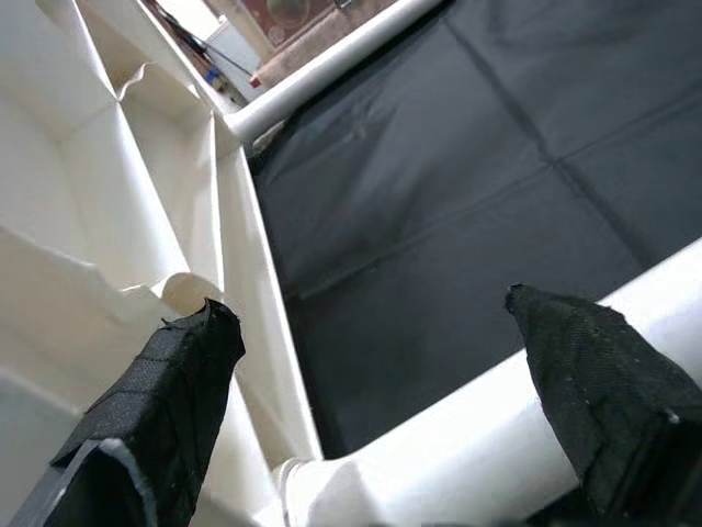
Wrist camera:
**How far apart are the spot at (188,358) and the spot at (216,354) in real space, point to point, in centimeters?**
~1.3 cm

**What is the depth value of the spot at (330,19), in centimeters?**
~98.4 cm

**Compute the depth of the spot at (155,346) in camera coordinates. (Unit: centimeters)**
~7.9 cm

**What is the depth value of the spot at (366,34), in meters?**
~0.657 m

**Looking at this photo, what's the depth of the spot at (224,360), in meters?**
~0.094 m

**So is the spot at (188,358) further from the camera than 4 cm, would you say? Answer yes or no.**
Yes

